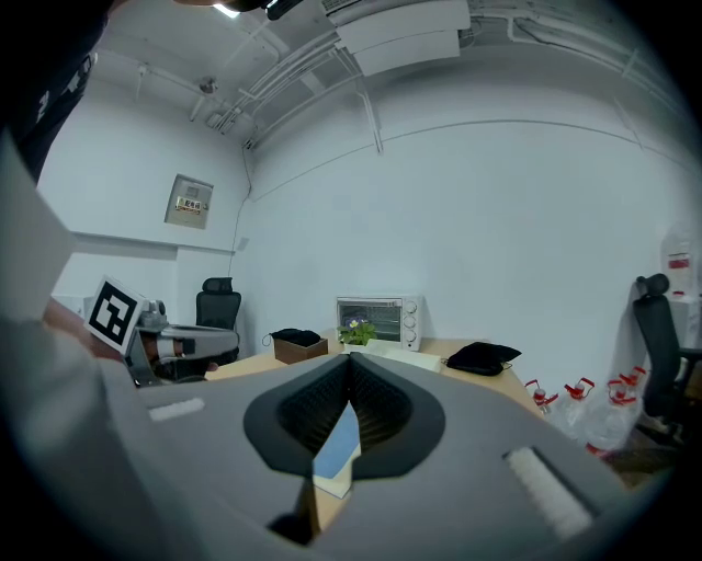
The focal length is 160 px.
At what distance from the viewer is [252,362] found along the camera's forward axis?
0.583m

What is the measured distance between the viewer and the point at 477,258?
0.755 meters

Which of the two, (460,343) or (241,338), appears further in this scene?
(241,338)

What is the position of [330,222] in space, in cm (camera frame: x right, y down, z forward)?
(-16.0, -39.4, 120.2)

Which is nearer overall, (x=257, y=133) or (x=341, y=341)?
(x=341, y=341)

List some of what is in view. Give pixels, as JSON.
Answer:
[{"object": "notebook", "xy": [338, 444]}]

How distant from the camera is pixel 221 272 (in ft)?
5.230

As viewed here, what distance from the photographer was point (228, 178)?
1572mm

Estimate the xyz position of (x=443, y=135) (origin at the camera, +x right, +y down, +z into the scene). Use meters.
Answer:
(0.608, -0.934, 0.824)

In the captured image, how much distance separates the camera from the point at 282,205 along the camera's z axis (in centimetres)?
148.8

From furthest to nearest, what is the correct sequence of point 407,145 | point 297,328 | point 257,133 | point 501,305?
point 257,133 → point 297,328 → point 407,145 → point 501,305

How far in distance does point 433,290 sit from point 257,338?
1.775 m

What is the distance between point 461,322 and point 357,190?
107.6 cm

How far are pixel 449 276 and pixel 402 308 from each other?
369 millimetres

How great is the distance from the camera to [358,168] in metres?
1.113

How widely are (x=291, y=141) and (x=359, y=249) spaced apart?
1575 mm

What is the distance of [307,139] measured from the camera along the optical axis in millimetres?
1389

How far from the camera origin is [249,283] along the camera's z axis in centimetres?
170.5
